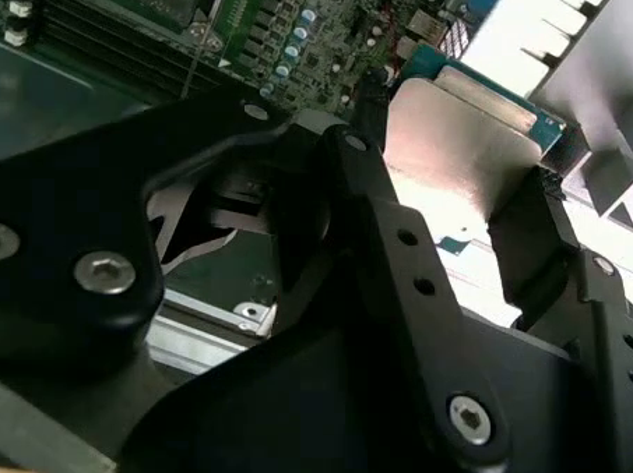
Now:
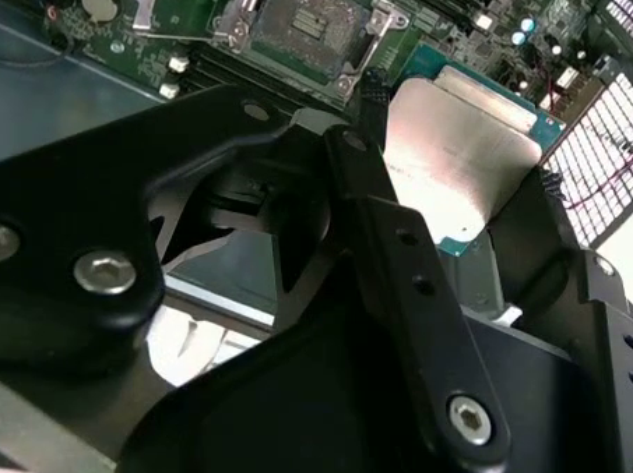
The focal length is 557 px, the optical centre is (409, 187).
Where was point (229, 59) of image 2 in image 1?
[79, 6]
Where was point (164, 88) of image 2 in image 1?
[8, 34]
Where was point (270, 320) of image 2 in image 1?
hidden
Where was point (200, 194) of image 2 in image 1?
on the gripper
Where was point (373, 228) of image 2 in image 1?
on the gripper
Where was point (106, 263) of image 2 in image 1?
on the gripper
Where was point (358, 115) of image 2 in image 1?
on the gripper
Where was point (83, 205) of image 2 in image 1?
on the gripper
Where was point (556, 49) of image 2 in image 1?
out of view
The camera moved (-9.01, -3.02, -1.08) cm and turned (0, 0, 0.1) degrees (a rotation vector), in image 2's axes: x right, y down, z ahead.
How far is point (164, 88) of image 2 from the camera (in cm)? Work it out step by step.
Match in image 1: (8, 34)
Lens distortion: too large to triangulate
Depth ≈ 34.0 cm
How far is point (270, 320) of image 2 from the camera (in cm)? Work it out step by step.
Match in image 1: hidden, so can't triangulate
Depth ≈ 26.5 cm
